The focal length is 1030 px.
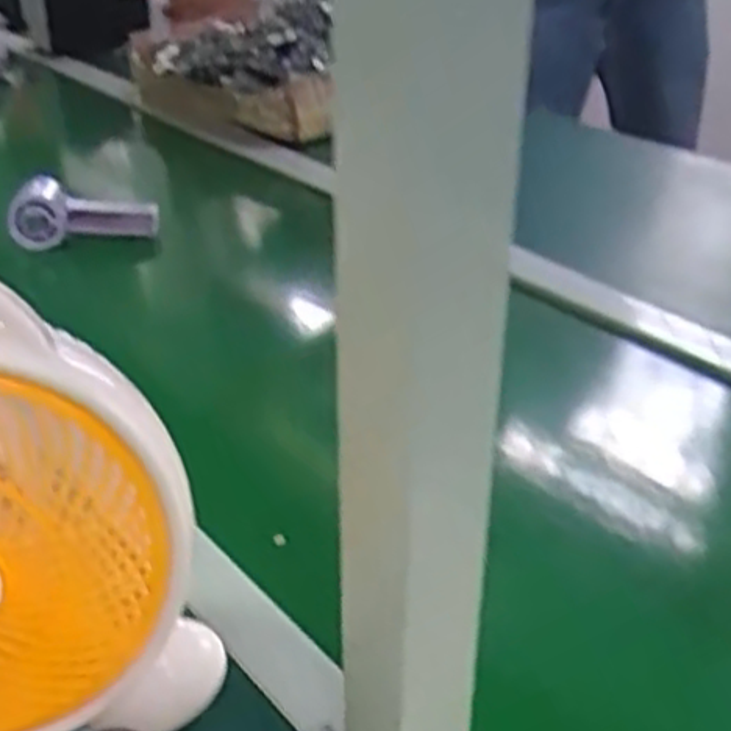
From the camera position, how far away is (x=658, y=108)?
1949 mm

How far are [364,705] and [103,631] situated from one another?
0.405ft

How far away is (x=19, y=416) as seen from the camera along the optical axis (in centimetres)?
50.4

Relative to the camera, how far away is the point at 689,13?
181.0 cm

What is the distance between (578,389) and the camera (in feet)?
7.146

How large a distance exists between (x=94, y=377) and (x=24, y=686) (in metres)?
0.153

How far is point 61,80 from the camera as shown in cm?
177.5

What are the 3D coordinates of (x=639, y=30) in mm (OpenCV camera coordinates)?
(424, -523, 1786)

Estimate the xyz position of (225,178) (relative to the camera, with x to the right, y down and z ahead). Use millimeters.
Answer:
(-206, -267, 1519)

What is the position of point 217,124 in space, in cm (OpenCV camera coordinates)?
(-19.6, -31.2, 137.6)

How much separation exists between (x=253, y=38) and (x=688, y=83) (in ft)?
2.943

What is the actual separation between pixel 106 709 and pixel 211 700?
0.195 feet

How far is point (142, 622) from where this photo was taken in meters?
0.461

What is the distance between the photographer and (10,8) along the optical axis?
2.143 metres

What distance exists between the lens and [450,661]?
42.1 centimetres

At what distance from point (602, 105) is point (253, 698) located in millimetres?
1590

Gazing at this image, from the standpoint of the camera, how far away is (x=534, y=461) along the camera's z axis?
2.025m

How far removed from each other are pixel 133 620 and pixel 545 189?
0.829 m
